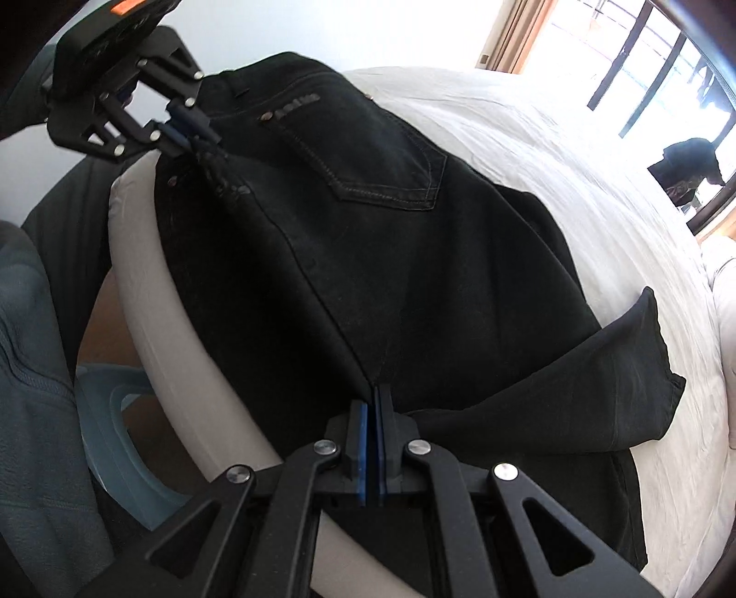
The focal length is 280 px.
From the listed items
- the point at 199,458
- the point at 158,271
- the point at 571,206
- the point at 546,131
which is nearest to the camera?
the point at 199,458

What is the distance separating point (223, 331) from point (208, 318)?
0.044ft

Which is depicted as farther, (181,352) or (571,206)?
(571,206)

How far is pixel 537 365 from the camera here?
0.15m

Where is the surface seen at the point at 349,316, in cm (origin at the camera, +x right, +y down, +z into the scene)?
(-0.9, 0.0, 13.6)

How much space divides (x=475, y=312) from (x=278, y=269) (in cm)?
10.8

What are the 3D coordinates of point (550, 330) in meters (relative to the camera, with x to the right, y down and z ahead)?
(0.115, 0.008, 0.152)

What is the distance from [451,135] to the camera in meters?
0.25

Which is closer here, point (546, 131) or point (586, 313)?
point (586, 313)

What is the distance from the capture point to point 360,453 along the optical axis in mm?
77

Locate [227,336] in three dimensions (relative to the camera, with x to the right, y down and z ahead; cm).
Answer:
(-7.7, 1.0, 14.1)

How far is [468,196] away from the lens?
17.7cm

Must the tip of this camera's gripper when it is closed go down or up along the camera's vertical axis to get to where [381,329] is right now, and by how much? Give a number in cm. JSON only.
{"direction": "up", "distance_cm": 3.1}

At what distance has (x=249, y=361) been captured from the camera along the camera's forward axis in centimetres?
13.9

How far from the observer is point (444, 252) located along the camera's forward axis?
16.4 centimetres

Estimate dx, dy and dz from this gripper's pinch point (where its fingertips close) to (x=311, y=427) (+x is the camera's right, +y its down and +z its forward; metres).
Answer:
(-0.030, 0.019, 0.004)

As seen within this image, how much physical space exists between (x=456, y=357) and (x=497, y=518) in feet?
0.32

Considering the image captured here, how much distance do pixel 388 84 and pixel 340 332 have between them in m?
0.36

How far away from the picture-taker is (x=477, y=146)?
250 millimetres

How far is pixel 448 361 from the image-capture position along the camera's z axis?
0.14 m

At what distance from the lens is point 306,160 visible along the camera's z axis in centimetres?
16.6

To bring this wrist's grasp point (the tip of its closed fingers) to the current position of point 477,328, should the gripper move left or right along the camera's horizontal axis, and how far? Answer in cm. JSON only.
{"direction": "right", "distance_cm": 5.9}

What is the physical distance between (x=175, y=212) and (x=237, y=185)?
0.226 ft

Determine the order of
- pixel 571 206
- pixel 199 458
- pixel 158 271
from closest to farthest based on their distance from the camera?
1. pixel 199 458
2. pixel 158 271
3. pixel 571 206

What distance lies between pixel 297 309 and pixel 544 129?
51.6cm

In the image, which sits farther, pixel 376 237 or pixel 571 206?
pixel 571 206

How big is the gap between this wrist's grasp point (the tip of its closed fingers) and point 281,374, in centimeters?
4.7
